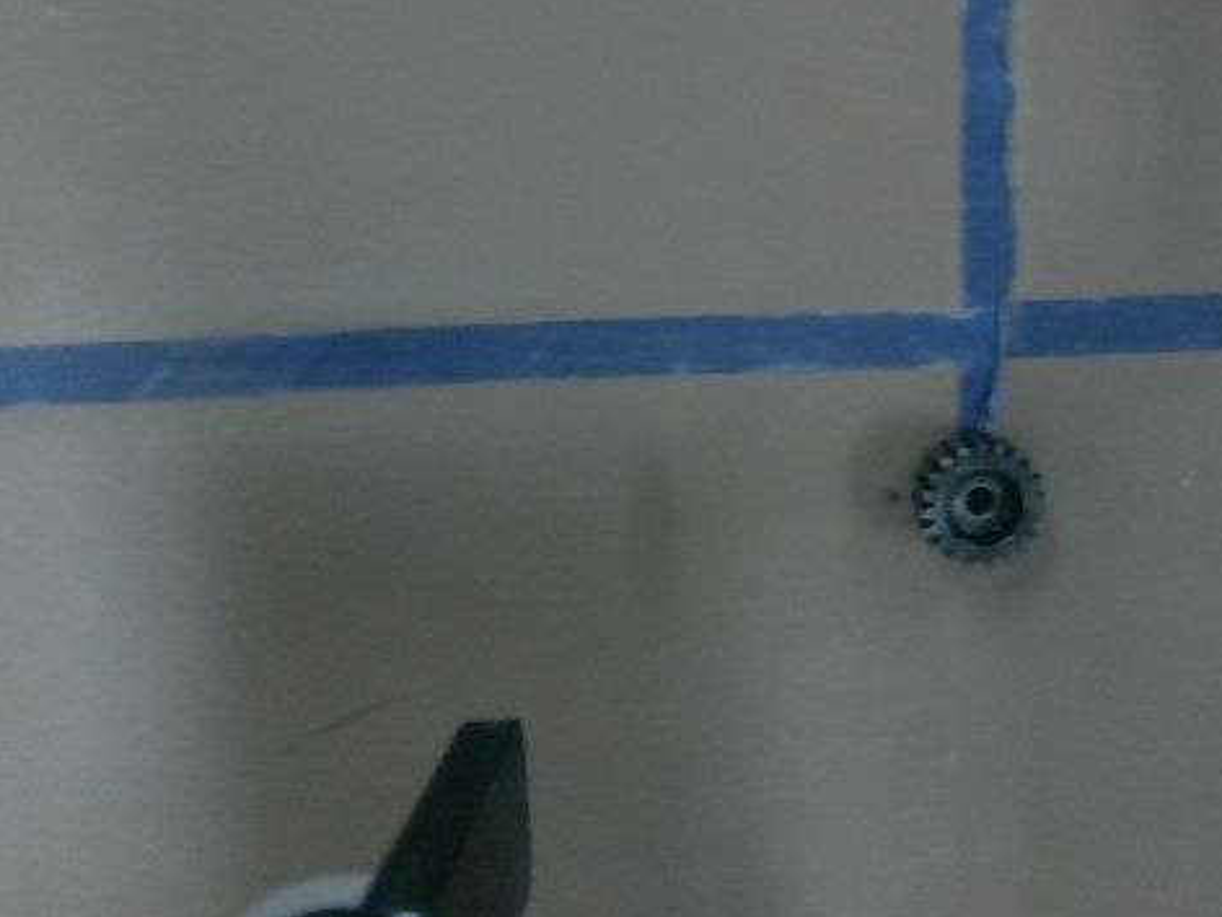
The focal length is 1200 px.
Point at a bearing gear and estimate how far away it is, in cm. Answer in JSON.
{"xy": [977, 493], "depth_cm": 20.9}
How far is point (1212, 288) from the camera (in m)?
0.211
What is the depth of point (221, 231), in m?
0.202
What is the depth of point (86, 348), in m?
0.202
